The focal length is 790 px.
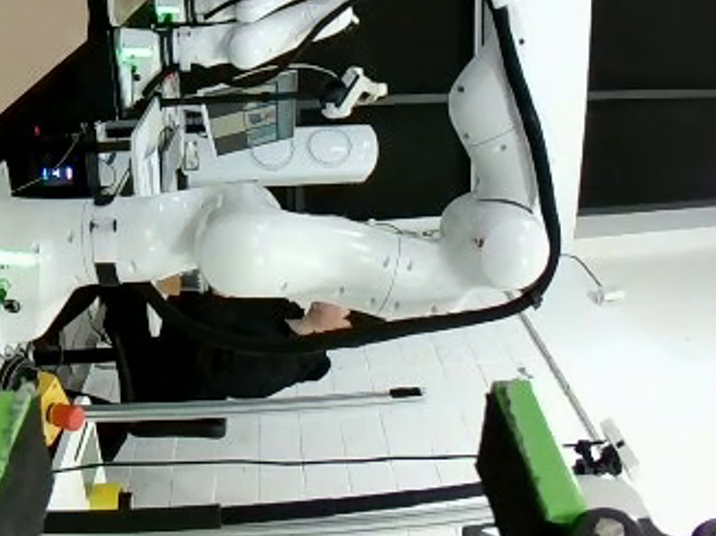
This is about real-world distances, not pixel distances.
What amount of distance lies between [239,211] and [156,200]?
12.0 centimetres

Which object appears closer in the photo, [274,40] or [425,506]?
[425,506]

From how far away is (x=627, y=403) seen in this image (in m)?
4.036

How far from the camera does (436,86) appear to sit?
506.1 cm

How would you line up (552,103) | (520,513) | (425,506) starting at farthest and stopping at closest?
(552,103) > (425,506) > (520,513)

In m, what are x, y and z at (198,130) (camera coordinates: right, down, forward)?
(-0.641, -0.552, 3.111)

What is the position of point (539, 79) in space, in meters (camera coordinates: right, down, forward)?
(1.200, -1.197, 4.976)

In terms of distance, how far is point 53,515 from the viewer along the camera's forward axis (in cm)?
67.6

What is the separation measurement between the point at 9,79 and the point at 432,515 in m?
0.579

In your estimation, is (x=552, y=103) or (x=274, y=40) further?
(x=552, y=103)

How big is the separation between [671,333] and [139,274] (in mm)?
4203

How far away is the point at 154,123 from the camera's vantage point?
7.305 feet

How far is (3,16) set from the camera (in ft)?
2.143

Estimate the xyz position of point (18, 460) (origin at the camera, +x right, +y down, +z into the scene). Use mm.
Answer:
(-57, 34, 124)

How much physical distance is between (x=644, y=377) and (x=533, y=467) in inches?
174.26

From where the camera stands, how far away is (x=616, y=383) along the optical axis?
4.176 meters

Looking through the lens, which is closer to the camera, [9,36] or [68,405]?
[9,36]

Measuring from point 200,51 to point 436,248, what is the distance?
1.290m

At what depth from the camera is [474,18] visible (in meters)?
4.892

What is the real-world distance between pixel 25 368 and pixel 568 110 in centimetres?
467.8

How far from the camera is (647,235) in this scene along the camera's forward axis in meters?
5.593

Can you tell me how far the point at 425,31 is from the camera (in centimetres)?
488.1

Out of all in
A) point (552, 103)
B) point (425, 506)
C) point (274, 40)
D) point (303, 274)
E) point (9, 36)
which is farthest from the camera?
point (552, 103)
